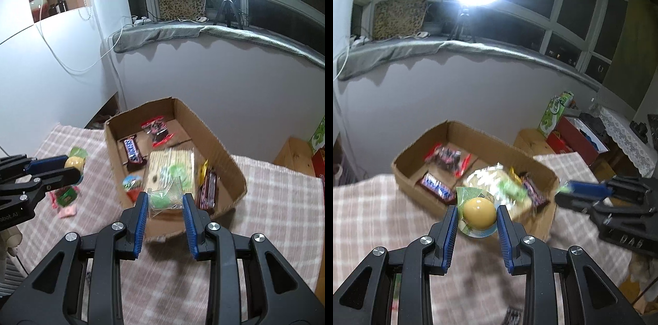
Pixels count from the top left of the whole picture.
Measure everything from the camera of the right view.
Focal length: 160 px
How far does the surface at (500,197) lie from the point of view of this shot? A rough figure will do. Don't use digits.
twenty-five centimetres

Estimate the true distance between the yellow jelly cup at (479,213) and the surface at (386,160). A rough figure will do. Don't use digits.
eighty centimetres

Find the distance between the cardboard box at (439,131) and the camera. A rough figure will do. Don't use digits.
thirty-one centimetres

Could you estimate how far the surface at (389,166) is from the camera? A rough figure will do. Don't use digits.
seventy-two centimetres

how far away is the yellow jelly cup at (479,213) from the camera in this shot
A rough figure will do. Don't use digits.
eleven centimetres

